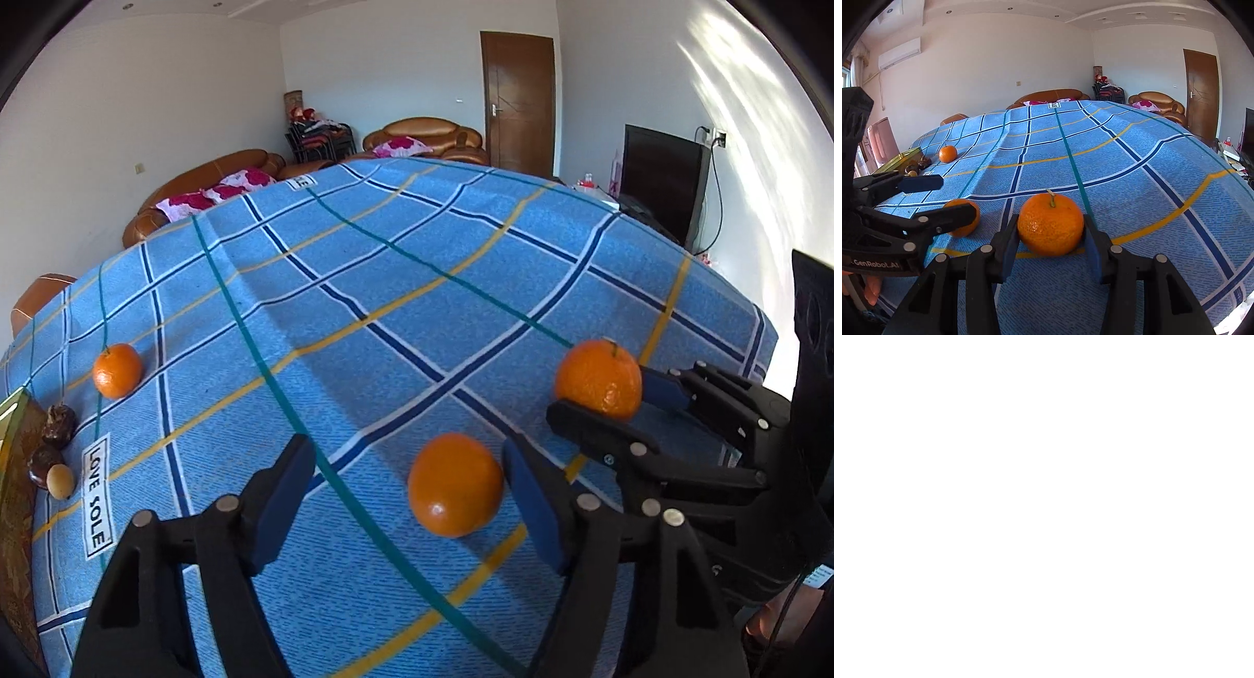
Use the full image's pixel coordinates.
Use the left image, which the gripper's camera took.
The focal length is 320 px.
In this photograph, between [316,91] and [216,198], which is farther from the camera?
[316,91]

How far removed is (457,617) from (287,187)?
0.46 m

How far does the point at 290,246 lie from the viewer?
12.19 inches

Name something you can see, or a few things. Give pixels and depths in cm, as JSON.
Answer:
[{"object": "stemless orange", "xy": [455, 484], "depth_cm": 10.0}]

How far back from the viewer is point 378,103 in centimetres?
302.6

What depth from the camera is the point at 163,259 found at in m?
0.28

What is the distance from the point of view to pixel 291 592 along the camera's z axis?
9.4cm

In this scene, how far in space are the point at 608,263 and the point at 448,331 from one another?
14.2 cm

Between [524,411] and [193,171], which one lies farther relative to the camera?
[193,171]

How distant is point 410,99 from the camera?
2.95 metres

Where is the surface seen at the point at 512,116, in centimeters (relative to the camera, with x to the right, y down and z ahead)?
(129.5, -296.4, 297.6)

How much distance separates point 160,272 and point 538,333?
15.37 inches

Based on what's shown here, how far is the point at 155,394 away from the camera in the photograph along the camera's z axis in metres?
0.18

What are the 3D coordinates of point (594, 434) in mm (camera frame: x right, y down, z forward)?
(75, 31, 109)

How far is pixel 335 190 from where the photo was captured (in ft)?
1.22

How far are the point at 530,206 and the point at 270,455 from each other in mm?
283

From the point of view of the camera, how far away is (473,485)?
10.0cm

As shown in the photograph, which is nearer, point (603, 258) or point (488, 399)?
point (488, 399)
